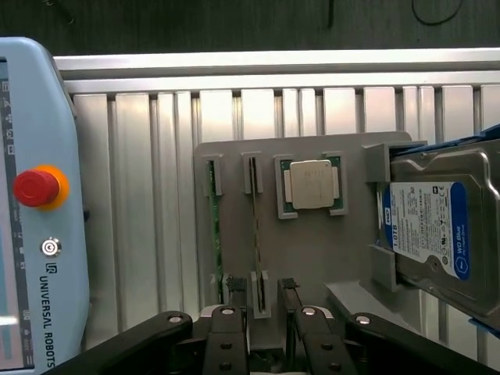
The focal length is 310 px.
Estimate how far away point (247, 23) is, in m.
1.140
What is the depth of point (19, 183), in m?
0.231
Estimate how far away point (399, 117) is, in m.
0.306
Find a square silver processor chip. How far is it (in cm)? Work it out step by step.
Position in the image: (311, 176)
Edge pixels: (310, 161), (314, 208)
Size in pixels = √((314 - 310)² + (208 - 161)²) = 47 px
Actual size ≈ 4.2 cm
Depth = focal length × actual size / size in pixels = 310 × 4.2 / 47 = 27.7 cm
